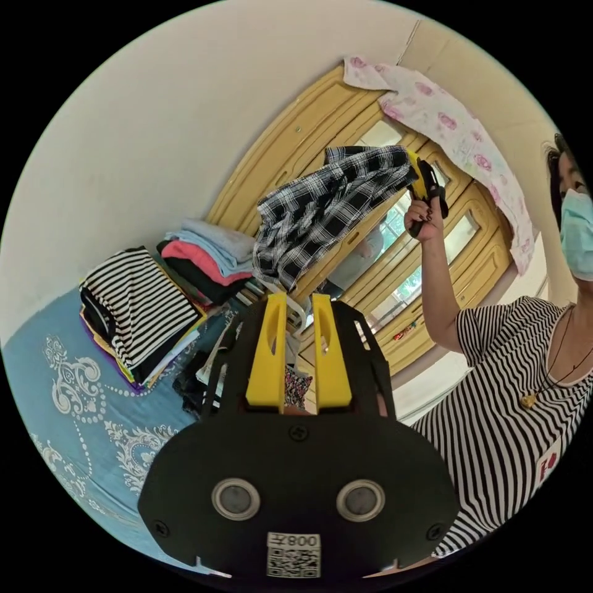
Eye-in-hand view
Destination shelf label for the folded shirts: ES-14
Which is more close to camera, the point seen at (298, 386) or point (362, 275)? the point seen at (298, 386)
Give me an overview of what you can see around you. A person in a striped top is holding up a black and white checked garment with a hand-held gripper, in front of a yellowish wooden piece of furniture with panelled doors. Folded clothes are stacked on a blue patterned bed cover, and a black gripper with yellow jaws is in the foreground.
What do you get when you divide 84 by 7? Dividing 84 by 7 gives 12.
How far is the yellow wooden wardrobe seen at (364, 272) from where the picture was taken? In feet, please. roughly 4.2 ft
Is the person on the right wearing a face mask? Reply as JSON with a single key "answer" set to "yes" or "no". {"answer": "yes"}
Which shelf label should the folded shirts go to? Shelf ES-14
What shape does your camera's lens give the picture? The view is a wide, distorted fisheye circle with black corners.
